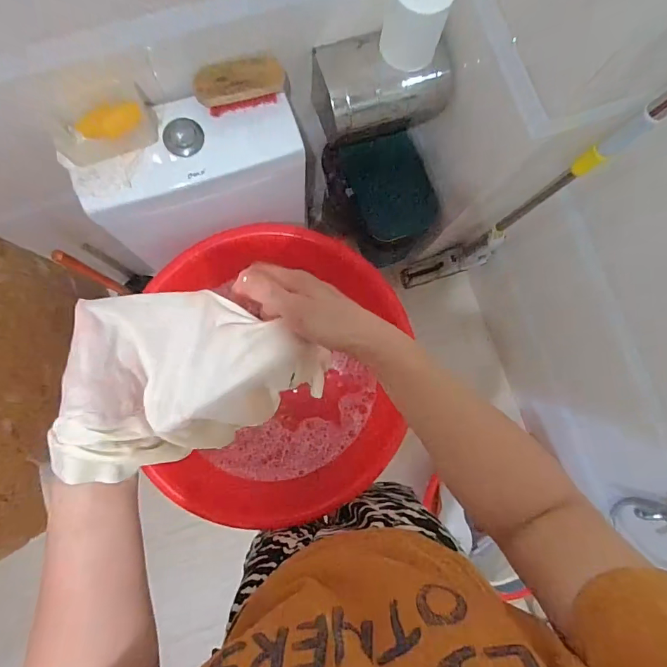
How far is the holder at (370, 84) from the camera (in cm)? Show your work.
Edge pixels: (311, 87), (453, 87)
Real size across the view ≈ 23.3 cm
Apparent size = 453 - 311 = 142 px
Focal length ≈ 420 px
Depth = focal length × real size / apparent size = 420 × 23.3 / 142 = 68.9 cm
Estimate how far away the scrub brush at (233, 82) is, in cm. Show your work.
Edge pixels: (194, 93), (284, 70)
Real size across the view ≈ 13.5 cm
Apparent size = √((284 - 194)² + (93 - 70)²) = 93 px
Depth = focal length × real size / apparent size = 420 × 13.5 / 93 = 61.0 cm
